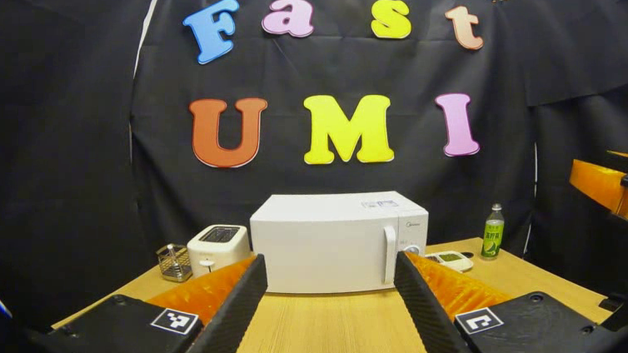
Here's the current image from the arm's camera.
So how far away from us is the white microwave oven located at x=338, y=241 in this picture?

Seen from the camera, the white microwave oven located at x=338, y=241 lies at a depth of 57.2 cm.

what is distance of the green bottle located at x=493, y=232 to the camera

The camera is separated from the green bottle located at x=493, y=232 by 65.0 cm.

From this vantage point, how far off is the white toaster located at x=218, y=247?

From the lens, the white toaster located at x=218, y=247 is about 58.7 cm away.

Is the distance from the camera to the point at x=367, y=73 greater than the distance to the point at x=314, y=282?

Yes

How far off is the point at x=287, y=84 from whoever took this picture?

The z-distance from the camera to the point at x=287, y=84 is 96.7 cm.

